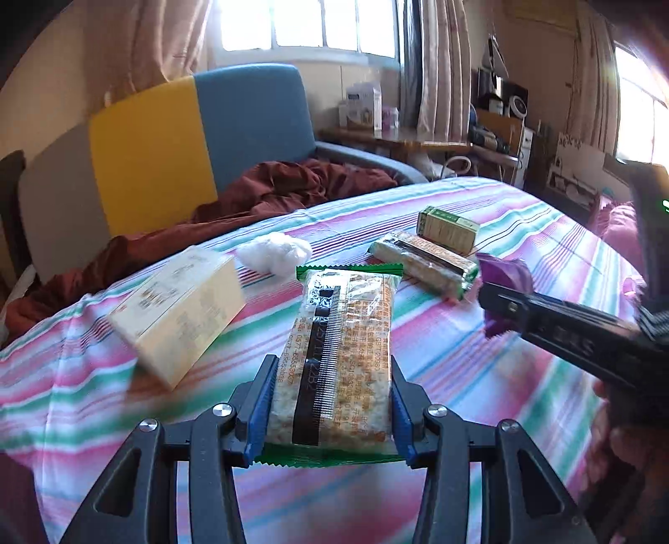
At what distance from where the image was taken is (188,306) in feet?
0.49

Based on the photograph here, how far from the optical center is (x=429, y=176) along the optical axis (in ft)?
2.88

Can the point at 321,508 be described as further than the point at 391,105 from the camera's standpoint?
No

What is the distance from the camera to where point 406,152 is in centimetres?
74.1

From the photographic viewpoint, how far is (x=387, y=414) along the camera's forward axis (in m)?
0.09

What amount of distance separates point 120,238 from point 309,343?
328 millimetres

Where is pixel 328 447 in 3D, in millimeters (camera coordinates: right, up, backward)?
(0, -56, -81)

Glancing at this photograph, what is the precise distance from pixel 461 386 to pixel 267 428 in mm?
125

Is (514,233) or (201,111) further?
(201,111)

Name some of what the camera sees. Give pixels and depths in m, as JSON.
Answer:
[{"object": "white crumpled wad", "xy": [274, 250], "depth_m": 0.224}, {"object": "cream box", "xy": [180, 309], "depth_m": 0.143}]

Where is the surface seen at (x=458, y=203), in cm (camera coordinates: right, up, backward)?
(22.0, 15.0, -37.8)

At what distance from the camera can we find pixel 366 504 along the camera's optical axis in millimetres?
94

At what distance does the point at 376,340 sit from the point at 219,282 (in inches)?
4.78

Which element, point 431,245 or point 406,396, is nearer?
point 406,396

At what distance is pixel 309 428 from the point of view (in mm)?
83

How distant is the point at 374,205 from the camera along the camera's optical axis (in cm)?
35.6

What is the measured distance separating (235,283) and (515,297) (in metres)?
0.20

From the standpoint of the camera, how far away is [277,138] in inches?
28.55
